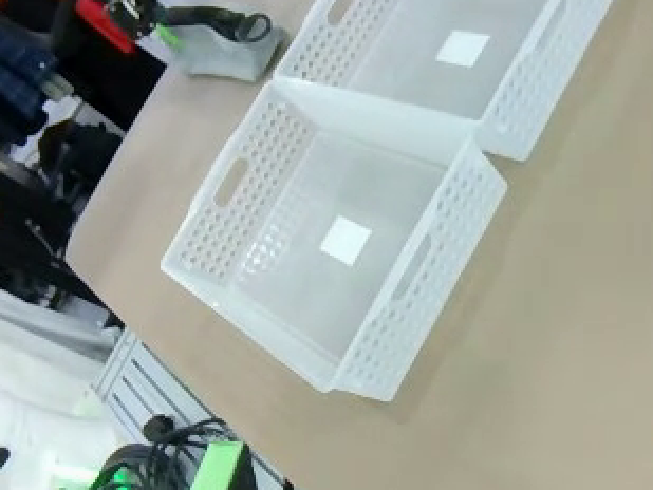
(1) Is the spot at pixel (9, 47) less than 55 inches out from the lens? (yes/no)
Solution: No.
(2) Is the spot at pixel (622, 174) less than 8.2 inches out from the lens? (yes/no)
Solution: No.
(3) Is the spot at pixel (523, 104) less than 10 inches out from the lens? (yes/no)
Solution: No.
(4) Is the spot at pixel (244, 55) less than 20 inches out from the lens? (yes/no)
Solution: No.
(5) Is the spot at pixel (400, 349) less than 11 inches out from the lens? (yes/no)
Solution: No.
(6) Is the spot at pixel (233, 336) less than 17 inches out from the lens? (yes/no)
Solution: No.
